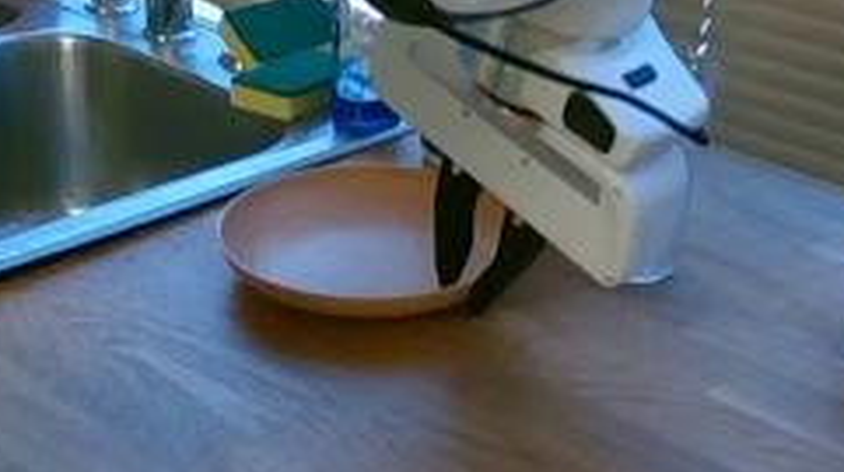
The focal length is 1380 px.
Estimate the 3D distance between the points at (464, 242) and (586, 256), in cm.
11.5
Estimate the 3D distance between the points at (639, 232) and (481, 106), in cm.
11.5
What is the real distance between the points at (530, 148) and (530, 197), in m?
0.027
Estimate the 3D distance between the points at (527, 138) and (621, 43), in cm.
8.0
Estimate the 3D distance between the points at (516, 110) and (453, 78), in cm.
5.9
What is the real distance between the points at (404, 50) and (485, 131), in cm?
6.7
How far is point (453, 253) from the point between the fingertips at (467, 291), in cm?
2.9
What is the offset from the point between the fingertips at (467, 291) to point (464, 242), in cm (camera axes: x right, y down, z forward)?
-0.3, -2.8, -1.8
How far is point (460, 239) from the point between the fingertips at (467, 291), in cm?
3.8
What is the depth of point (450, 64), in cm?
72.8
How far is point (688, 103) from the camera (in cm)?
65.9
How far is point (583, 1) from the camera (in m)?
0.623
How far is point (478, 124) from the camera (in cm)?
72.8
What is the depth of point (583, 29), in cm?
63.3
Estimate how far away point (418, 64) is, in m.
0.743
